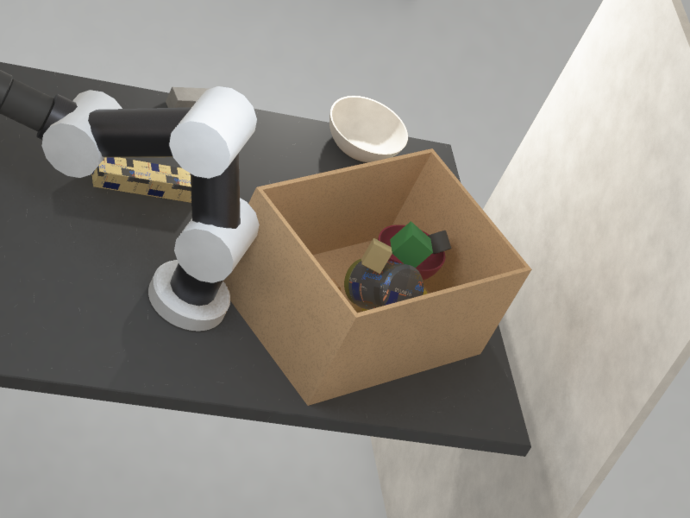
the block near (376, 255) observed depth: 3.98 m
depth reading for the jar near (382, 285): 3.99 m
distant one of the cylinder near (440, 242), the surface at (412, 131): the surface at (412, 131)
